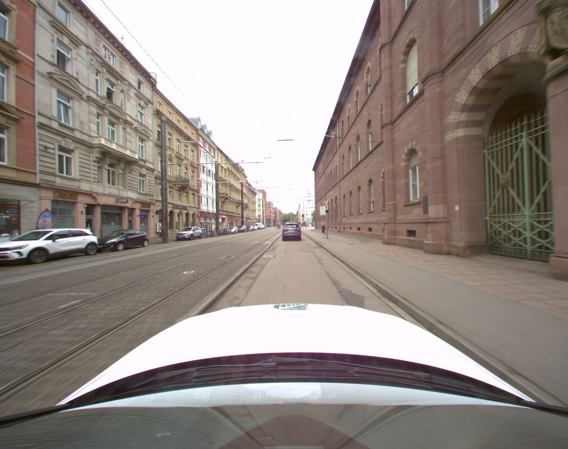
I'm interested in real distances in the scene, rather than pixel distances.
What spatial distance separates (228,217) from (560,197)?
5416 cm

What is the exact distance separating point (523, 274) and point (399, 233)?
7.17 metres

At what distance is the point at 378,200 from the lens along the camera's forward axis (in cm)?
1692

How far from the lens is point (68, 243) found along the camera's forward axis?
11.2m

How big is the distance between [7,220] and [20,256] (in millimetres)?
6186

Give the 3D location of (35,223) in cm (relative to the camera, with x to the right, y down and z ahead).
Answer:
(-1617, 3, 1361)

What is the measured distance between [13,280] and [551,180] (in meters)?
14.6

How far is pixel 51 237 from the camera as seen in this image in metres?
10.4

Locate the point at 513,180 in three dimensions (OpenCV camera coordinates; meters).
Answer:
(7.18, -1.33, 6.76)

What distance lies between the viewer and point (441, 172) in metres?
8.61

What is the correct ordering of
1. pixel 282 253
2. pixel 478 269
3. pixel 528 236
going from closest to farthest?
pixel 478 269 → pixel 528 236 → pixel 282 253

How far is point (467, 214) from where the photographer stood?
25.7ft

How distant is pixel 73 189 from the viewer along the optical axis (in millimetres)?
15749

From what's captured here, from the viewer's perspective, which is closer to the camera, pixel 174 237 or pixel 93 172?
pixel 93 172

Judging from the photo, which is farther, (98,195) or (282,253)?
(98,195)

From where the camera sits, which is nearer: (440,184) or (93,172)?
(440,184)

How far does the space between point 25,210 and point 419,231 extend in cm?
2279

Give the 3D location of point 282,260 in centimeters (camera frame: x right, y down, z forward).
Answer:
(-25, 158, 924)

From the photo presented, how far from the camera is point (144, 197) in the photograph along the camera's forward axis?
2396cm

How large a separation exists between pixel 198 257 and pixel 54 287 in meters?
4.92

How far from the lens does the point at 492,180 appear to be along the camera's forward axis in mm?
8191

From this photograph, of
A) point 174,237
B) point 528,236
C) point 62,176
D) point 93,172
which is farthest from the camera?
point 174,237

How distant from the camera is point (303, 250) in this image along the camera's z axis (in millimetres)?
12451
